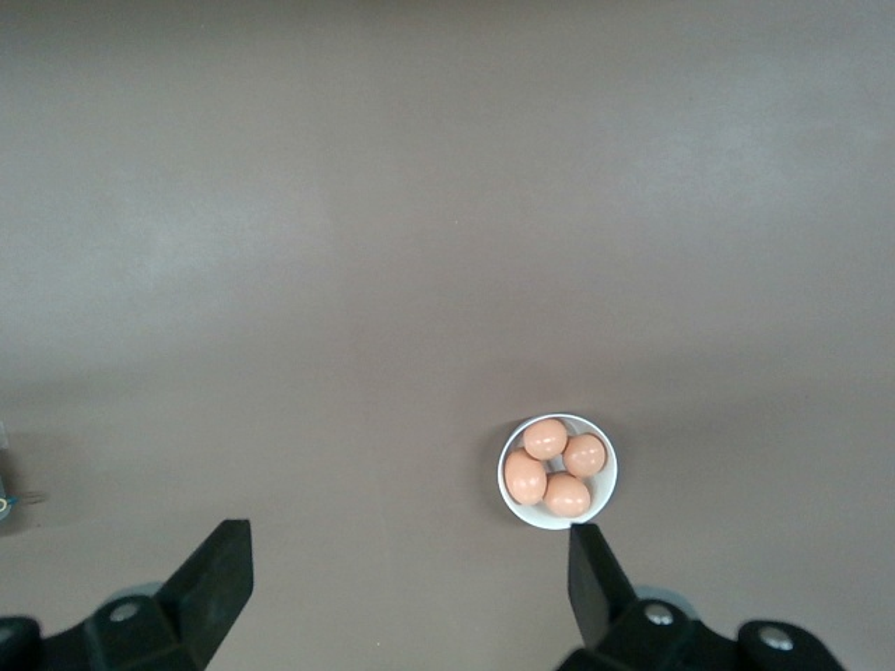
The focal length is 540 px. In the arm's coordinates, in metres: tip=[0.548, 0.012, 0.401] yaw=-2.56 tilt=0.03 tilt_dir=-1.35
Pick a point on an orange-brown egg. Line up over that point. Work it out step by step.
Orange-brown egg: at (585, 450)
Going straight down, the gripper lands at: (432, 362)
Error right in the image: about 0.151 m
Error up in the image: about -0.086 m
Image right, in the arm's axes = (cos(yaw), sin(yaw)) = (cos(-2.56), sin(-2.56)) = (-0.836, -0.549)
Image up, in the arm's axes = (-sin(yaw), cos(yaw)) = (0.549, -0.836)
Move = error right * image right + error up * image up = 0.151 * (-0.836, -0.549) + (-0.086) * (0.549, -0.836) = (-0.173, -0.011) m
Target = tip + move = (0.548, 0.012) + (-0.173, -0.011) = (0.375, 0.001) m
Distance to move = sqrt((-0.173)^2 + (-0.011)^2) = 0.173 m
Lined up before the move (within 0.02 m)? 0.173 >= 0.02, so no
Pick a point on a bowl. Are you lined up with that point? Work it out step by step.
Bowl: at (602, 482)
Going straight down, the gripper lands at: (432, 362)
Error right in the image: about 0.171 m
Error up in the image: about -0.122 m
Image right, in the arm's axes = (cos(yaw), sin(yaw)) = (cos(-2.56), sin(-2.56)) = (-0.836, -0.549)
Image up, in the arm's axes = (-sin(yaw), cos(yaw)) = (0.549, -0.836)
Move = error right * image right + error up * image up = 0.171 * (-0.836, -0.549) + (-0.122) * (0.549, -0.836) = (-0.210, 0.008) m
Target = tip + move = (0.548, 0.012) + (-0.210, 0.008) = (0.338, 0.020) m
Distance to move = sqrt((-0.210)^2 + 0.008^2) = 0.210 m
Lined up (within 0.02 m)? 0.210 >= 0.02, so no
